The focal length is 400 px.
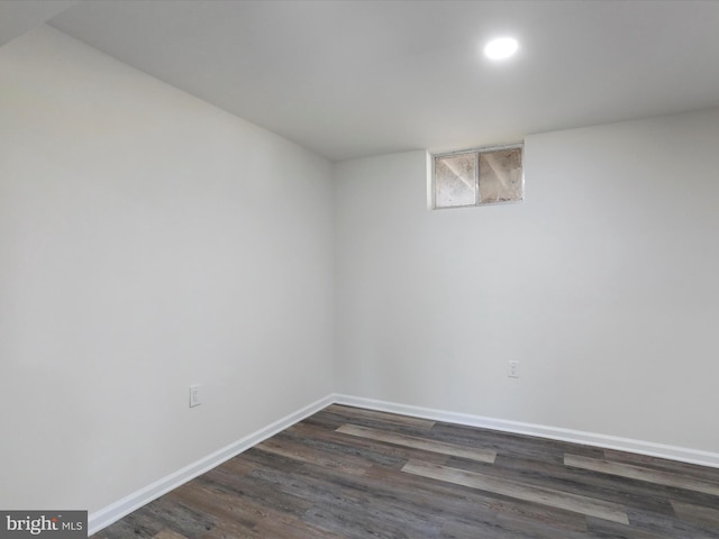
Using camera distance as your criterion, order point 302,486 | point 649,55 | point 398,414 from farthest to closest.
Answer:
point 398,414 → point 302,486 → point 649,55

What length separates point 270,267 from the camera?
3.17m

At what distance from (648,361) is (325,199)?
2941 millimetres

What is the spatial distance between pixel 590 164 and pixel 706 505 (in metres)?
2.24

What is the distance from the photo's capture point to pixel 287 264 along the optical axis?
3357mm

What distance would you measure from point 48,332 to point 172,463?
1.08 m

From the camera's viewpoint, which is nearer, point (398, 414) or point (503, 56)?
point (503, 56)

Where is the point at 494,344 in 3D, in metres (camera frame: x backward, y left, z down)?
(-3.29, -1.12, 0.62)

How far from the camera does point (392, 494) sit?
2293 millimetres

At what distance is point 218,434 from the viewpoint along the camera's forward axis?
2689 mm

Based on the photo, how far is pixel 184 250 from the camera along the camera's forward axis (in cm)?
245

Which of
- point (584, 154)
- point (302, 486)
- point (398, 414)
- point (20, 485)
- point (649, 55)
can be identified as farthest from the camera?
point (398, 414)

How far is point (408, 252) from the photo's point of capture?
3.64 metres

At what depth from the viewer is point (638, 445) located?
9.26 ft

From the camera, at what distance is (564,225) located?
3062mm

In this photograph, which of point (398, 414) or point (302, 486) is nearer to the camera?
point (302, 486)

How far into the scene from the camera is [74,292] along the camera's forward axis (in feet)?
6.21

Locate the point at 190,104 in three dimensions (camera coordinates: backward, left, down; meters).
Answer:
(-2.49, 1.06, -1.03)

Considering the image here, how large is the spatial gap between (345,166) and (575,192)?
206 centimetres

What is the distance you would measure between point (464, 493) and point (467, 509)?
0.15 metres

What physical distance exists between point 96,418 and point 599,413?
3.26 metres

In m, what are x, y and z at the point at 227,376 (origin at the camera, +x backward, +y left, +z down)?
(-2.76, 0.92, 0.75)
